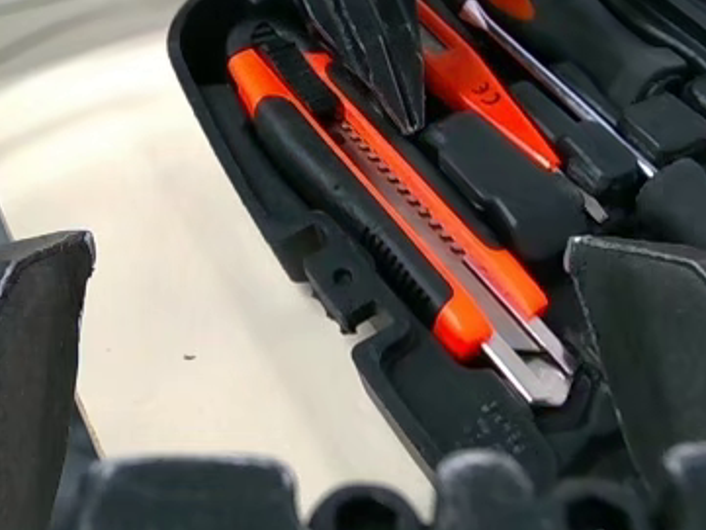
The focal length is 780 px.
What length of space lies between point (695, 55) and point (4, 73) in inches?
9.15

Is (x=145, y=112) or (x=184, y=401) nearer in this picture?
(x=184, y=401)

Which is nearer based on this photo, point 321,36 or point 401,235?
point 401,235

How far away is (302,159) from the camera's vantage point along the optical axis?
0.716ft

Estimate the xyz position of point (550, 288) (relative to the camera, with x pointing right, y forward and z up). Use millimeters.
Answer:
(51, 209, -6)

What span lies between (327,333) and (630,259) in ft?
0.42

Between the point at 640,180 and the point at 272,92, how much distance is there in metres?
0.10

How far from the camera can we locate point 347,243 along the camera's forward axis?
0.656 feet

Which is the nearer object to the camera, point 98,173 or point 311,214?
point 311,214

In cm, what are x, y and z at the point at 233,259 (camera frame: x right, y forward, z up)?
(-3.5, 22.8, 0.2)

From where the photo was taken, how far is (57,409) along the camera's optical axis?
0.273 ft

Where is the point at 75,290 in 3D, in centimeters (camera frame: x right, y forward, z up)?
(-3.5, 9.6, -0.3)

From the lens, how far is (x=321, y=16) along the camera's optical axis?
0.23 metres

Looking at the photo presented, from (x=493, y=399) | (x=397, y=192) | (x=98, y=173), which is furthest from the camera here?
(x=98, y=173)

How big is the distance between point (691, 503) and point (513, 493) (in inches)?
0.43

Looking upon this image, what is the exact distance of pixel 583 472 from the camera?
6.87 inches

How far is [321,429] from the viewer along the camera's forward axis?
0.656 ft

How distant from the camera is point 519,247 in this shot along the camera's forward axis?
0.21 m

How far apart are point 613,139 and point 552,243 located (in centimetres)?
3.6

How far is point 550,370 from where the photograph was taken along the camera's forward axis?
0.612 feet

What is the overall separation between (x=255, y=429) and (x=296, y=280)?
40 millimetres

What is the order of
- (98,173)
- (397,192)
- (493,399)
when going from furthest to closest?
(98,173), (397,192), (493,399)

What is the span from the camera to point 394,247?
20.2cm
